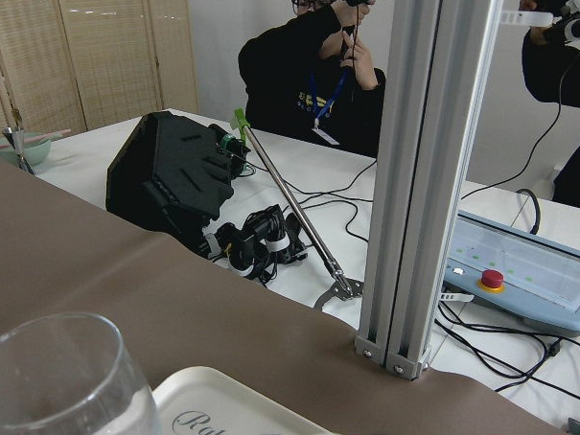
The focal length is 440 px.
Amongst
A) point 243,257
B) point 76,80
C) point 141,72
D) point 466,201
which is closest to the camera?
point 243,257

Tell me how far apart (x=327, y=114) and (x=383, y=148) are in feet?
3.308

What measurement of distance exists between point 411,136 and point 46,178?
3.274ft

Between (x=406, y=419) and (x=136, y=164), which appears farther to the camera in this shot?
(x=136, y=164)

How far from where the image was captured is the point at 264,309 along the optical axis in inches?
19.96

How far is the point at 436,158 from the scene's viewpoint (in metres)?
0.322

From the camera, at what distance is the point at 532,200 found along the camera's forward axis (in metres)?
0.972

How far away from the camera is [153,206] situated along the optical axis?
2.327 ft

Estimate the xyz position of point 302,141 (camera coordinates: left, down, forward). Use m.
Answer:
(-0.036, -0.223, 1.299)

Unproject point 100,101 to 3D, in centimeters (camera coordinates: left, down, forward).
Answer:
(85.7, -52.6, 199.5)

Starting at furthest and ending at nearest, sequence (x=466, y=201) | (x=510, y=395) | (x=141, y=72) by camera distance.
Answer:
(x=141, y=72) > (x=466, y=201) > (x=510, y=395)

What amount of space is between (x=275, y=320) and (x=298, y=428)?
135mm

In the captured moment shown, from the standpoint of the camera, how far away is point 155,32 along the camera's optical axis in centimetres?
212.7

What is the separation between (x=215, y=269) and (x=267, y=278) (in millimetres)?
155

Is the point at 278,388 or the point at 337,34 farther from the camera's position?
the point at 337,34

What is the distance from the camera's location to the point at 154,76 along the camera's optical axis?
2.190 m

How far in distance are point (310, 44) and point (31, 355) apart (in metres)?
1.147

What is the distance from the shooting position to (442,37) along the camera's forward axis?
282 mm

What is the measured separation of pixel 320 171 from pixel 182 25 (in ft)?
5.290

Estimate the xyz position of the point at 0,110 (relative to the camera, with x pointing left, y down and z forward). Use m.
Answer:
(0.998, -0.369, 1.516)

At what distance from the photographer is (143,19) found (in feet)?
6.715

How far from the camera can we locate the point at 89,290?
53.6 cm

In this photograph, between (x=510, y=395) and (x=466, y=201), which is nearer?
(x=510, y=395)
